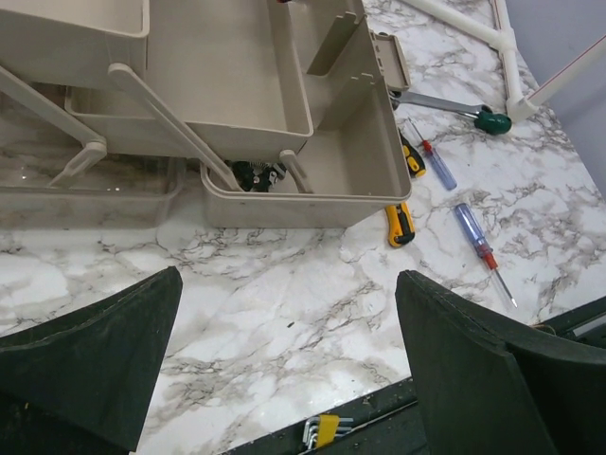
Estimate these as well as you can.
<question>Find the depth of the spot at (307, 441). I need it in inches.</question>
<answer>14.5</answer>
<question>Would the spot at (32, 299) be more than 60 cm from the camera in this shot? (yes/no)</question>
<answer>No.</answer>
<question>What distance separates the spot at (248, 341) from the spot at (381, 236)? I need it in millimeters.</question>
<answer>219</answer>
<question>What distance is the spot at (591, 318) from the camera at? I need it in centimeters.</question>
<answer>57.3</answer>
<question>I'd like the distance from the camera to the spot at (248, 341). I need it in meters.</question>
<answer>0.379</answer>
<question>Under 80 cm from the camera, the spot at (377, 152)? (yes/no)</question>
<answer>Yes.</answer>
